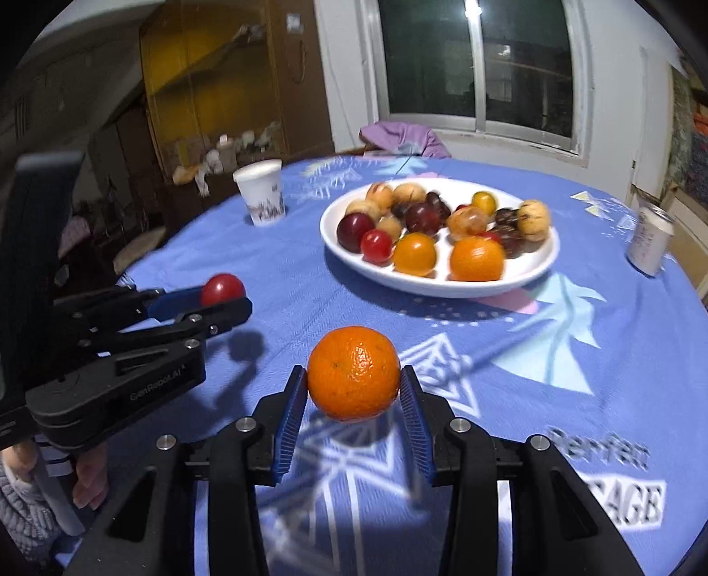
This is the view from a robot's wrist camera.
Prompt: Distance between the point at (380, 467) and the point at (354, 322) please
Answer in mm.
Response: approximately 114 millimeters

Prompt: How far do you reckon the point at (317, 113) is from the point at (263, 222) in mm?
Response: approximately 1183 millimeters

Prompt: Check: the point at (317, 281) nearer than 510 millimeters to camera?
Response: yes

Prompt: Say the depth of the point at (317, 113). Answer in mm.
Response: approximately 1235 millimeters

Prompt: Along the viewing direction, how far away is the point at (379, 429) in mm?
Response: approximately 143 millimeters

